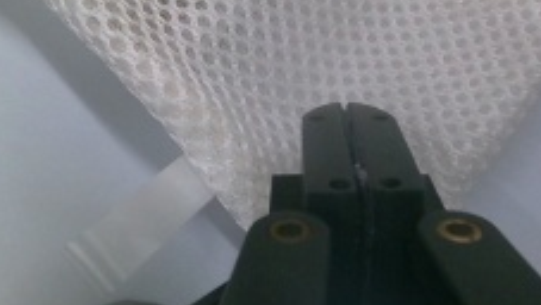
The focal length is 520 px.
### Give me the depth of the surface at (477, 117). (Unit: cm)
10.3cm.

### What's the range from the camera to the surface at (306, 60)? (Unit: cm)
12.0cm.

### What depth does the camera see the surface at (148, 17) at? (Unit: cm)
13.0cm.

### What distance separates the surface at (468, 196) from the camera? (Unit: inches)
3.9in.

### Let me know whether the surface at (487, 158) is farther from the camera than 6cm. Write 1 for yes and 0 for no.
1

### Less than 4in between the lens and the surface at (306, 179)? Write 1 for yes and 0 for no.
1

